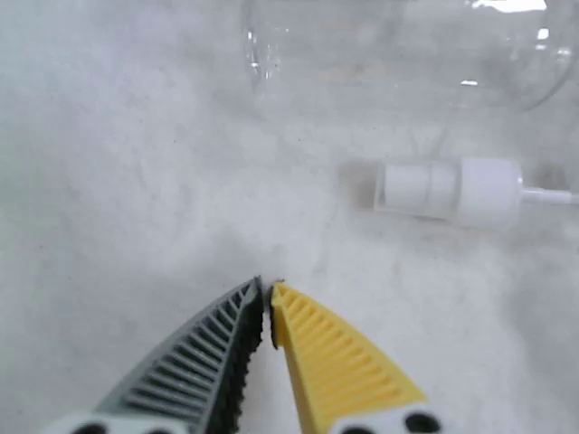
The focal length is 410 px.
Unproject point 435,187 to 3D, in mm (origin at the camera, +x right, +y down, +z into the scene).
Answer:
(49, -10, 138)

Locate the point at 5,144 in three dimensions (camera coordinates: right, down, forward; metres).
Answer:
(-0.118, -0.031, 0.169)

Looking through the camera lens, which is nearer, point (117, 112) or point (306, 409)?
point (306, 409)

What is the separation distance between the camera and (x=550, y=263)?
0.482 ft

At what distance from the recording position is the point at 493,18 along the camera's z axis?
164mm

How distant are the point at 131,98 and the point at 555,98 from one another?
0.17 metres

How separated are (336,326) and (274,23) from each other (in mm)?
128

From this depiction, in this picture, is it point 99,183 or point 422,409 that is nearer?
point 422,409

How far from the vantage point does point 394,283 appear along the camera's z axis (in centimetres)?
14.9

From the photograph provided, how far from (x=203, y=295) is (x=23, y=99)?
0.373ft

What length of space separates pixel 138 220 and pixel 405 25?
0.13m

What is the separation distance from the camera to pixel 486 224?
13.6 centimetres

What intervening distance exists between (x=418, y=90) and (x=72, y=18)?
15.0 cm

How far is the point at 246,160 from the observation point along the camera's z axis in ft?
0.53

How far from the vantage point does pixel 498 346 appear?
0.472 feet

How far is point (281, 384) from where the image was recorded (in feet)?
0.47

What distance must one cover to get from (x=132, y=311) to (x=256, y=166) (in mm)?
72

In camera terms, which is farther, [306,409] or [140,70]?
[140,70]

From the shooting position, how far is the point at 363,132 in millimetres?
160

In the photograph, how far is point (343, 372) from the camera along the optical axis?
9.3 centimetres

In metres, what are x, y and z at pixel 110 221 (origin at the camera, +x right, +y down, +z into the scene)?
(-0.070, 0.001, 0.160)
